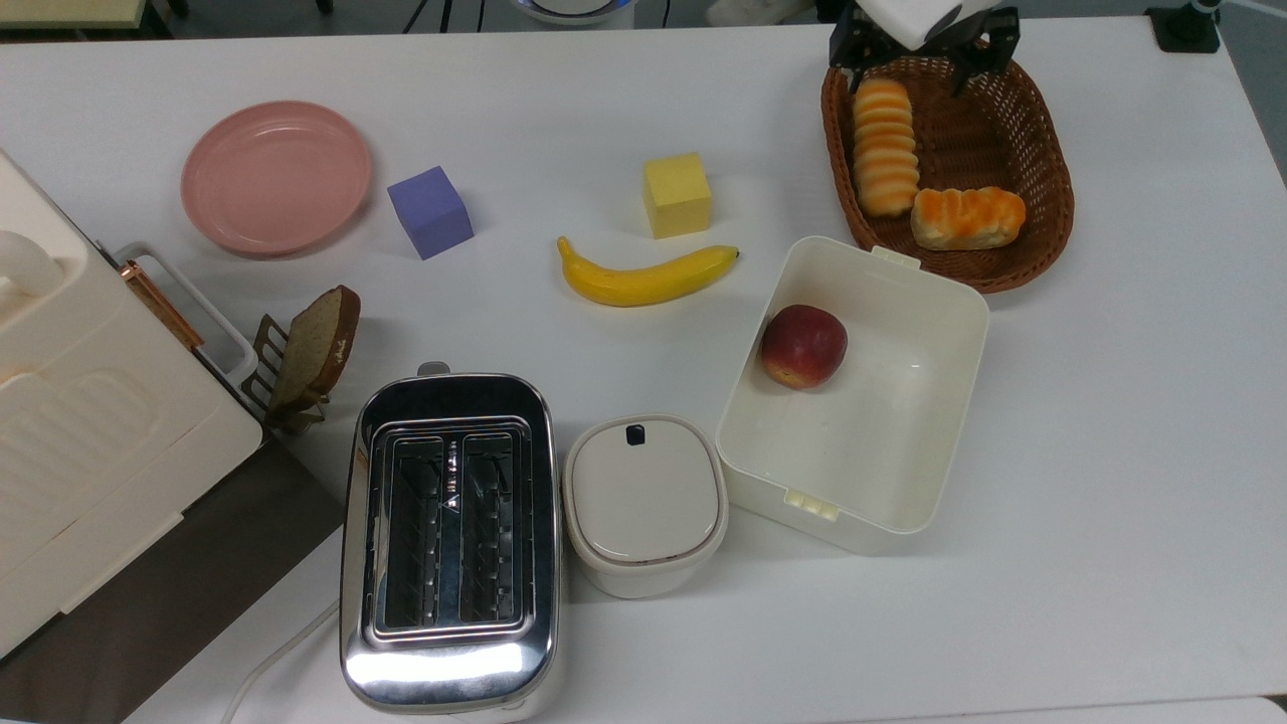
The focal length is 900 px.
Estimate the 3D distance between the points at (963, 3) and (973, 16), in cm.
5.2
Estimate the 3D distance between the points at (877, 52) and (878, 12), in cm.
12.8
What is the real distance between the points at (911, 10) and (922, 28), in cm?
1.5
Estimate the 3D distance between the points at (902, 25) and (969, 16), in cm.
8.1
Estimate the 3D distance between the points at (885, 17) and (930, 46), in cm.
13.6
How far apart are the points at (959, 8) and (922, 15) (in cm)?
3.5
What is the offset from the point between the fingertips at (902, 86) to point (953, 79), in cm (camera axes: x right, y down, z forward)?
4.3, -0.3, -1.3
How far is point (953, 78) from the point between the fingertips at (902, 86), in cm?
4.5
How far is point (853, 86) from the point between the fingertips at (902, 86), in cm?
5.1
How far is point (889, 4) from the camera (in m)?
0.631
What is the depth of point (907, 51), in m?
0.748
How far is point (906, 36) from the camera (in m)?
0.637
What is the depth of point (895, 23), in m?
0.634
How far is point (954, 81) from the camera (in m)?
0.812
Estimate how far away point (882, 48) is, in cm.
77.1
